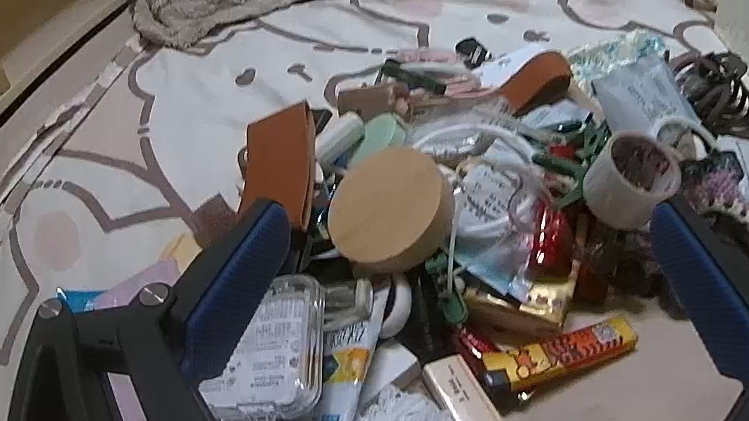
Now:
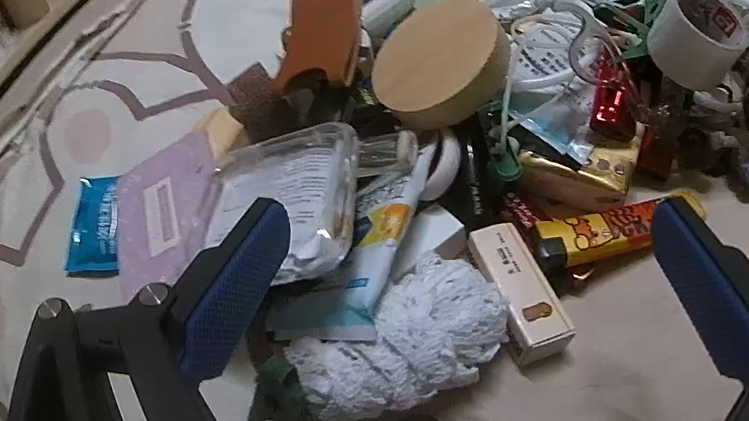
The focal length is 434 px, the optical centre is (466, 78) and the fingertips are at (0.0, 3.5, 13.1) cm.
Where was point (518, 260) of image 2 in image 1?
[467, 389]
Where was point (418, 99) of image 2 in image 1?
[372, 249]
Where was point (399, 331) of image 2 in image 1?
out of view
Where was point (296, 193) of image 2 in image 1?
[270, 339]
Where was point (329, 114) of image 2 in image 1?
[290, 254]
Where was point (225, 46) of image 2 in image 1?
[183, 159]
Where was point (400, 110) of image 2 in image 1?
[356, 260]
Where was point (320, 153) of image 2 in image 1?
[289, 299]
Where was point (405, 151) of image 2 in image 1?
[362, 298]
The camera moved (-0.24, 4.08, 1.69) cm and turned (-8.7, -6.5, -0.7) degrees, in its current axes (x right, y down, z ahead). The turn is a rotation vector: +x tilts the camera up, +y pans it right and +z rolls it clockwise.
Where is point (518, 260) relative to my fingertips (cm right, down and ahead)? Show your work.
In image 1: (467, 389)
Lens distortion: too large to triangulate
Depth ≈ 15.2 cm
Right of the camera ≈ 1.9 cm
Down from the camera ≈ 6.8 cm
From the fingertips = (right, down, depth) - fingertips = (1.9, 6.8, 15.2) - (0.0, 3.5, 13.1) = (1.9, 3.3, 2.1) cm
Is that point where the fingertips would close? no
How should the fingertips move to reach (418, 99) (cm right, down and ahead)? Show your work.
In image 1: (372, 249)
Lens distortion: too large to triangulate
Depth ≈ 18.2 cm
Right of the camera = (x - centre x) * depth / focal length = (418 - 466) * 18.2 / 434 = -2.0 cm
Down from the camera = (y - centre y) * depth / focal length = (99 - 78) * 18.2 / 434 = 0.9 cm
From the fingertips = (right, down, depth) - fingertips = (-2.0, 0.9, 18.2) - (0.0, 3.5, 13.1) = (-2.0, -2.6, 5.1) cm
Is that point where the fingertips would close? no
